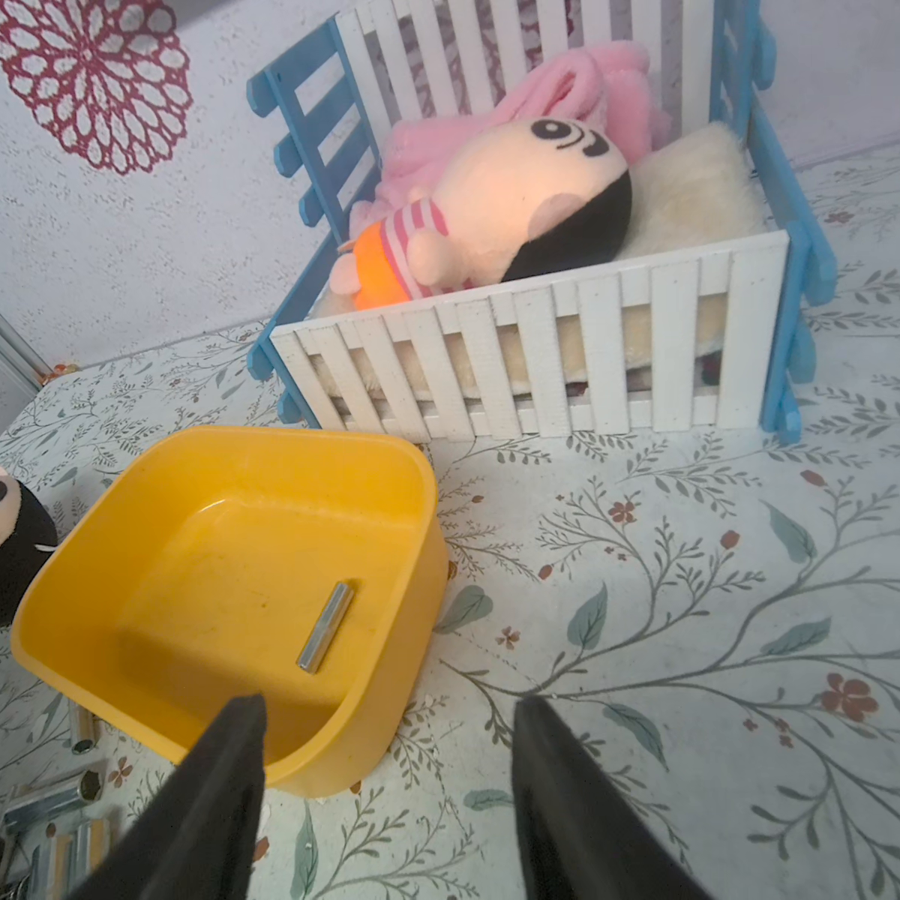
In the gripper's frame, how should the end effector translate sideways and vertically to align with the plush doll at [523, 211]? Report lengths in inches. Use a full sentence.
The alignment correction needed for the plush doll at [523, 211] in the gripper's frame is 2.9 inches right and 2.8 inches up.

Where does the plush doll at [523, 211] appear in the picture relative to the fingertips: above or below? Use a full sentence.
In the picture, the plush doll at [523, 211] is above the fingertips.

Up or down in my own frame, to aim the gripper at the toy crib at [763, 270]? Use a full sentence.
For pointing at the toy crib at [763, 270], the required vertical shift in the gripper's frame is up.

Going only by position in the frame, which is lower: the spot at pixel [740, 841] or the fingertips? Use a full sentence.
In the frame, the spot at pixel [740, 841] appears lower than the fingertips.

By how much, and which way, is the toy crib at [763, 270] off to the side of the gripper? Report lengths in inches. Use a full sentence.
I need to move sideways to line up with the toy crib at [763, 270], and the move is 6.3 inches right.

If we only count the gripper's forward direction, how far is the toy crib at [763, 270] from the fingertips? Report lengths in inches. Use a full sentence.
Ignoring sideways offset, the toy crib at [763, 270] is ahead of the fingertips along the gripper's pointing direction by 6.4 inches.

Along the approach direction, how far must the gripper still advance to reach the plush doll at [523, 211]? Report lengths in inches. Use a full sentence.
The plush doll at [523, 211] lies ahead of the gripper tips, along the gripper axis, by 9.1 inches.

